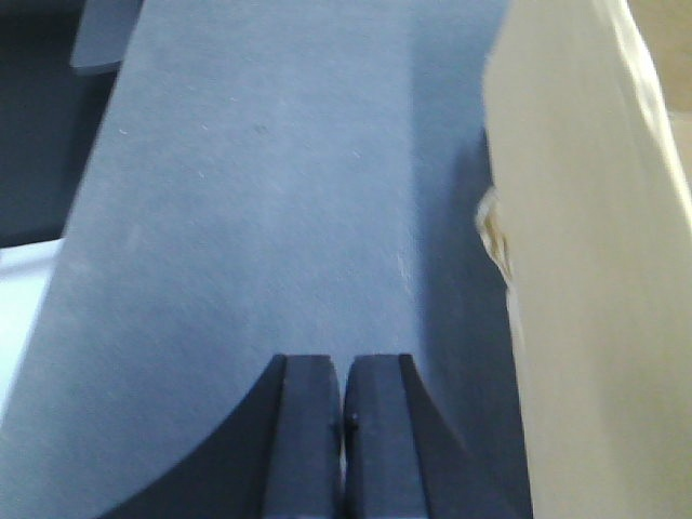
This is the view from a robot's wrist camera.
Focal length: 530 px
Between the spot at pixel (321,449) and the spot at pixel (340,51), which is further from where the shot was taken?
The spot at pixel (340,51) sits farther back.
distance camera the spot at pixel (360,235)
Somewhere near 410 millimeters.
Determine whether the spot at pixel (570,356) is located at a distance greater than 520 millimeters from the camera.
No.
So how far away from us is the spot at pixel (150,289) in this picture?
I'd say 393 millimeters.
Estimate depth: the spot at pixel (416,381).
98 millimeters or so.
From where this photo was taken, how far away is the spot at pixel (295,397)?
Roughly 91 millimeters.
